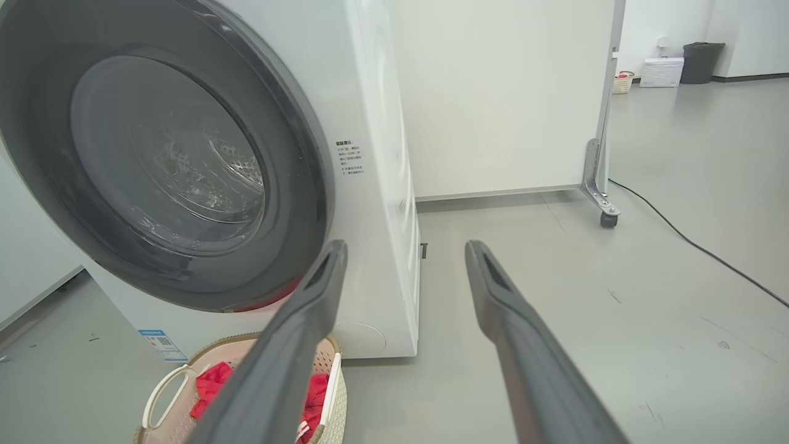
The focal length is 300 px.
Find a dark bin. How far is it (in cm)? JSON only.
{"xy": [699, 61], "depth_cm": 204.6}
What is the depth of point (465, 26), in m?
0.763
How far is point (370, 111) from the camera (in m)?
0.357
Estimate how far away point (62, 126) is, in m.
0.389
